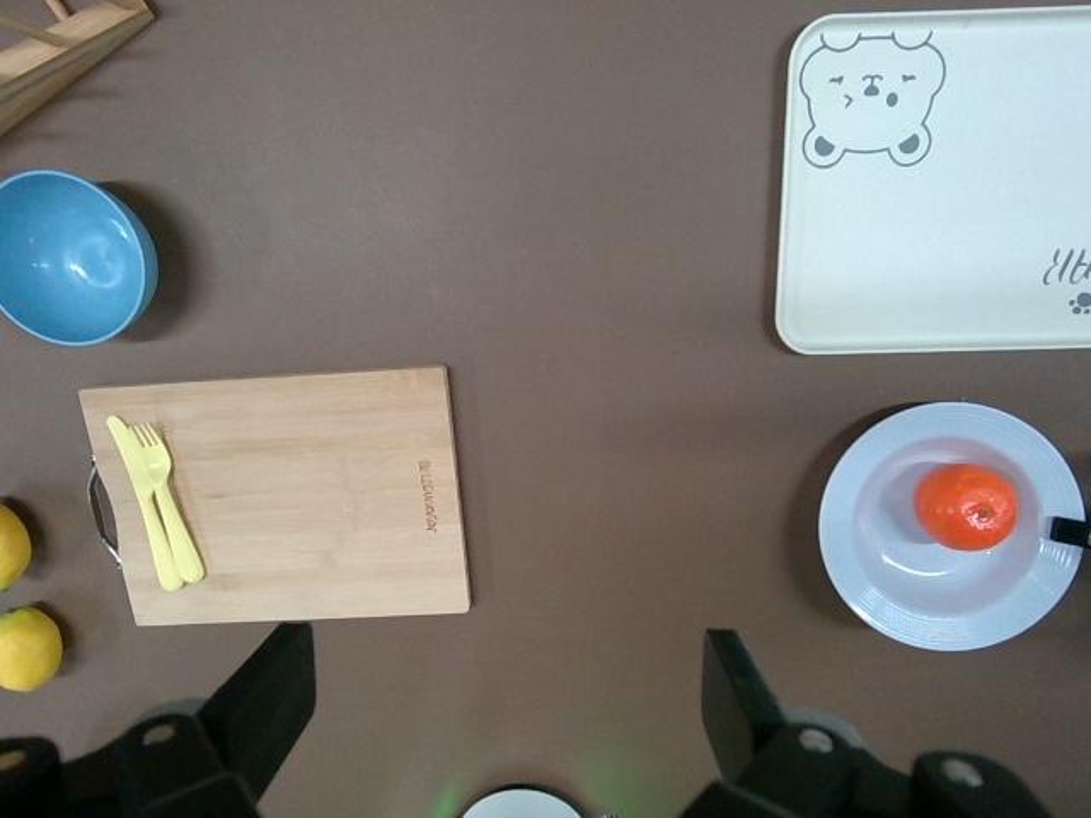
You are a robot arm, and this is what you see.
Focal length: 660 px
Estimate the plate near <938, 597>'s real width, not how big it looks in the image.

210 mm

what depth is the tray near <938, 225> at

552 mm

